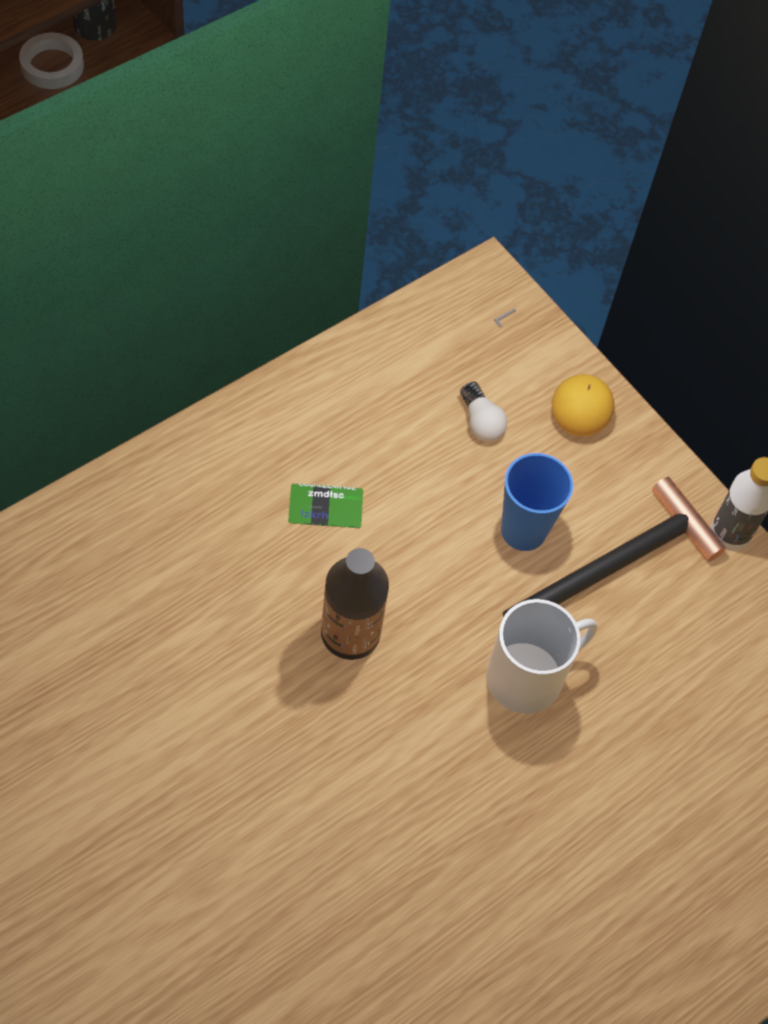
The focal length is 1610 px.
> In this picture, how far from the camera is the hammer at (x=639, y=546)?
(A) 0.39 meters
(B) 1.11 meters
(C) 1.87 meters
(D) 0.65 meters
C
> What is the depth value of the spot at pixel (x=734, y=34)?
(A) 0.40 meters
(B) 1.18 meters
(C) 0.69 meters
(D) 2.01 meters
D
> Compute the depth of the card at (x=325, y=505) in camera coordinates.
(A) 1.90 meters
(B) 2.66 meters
A
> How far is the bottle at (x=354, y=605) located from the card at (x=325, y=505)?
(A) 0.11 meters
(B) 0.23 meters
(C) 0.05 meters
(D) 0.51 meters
B
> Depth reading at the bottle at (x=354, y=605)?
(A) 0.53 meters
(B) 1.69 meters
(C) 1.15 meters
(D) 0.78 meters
B
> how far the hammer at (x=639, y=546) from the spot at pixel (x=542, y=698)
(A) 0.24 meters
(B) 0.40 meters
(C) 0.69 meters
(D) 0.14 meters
A
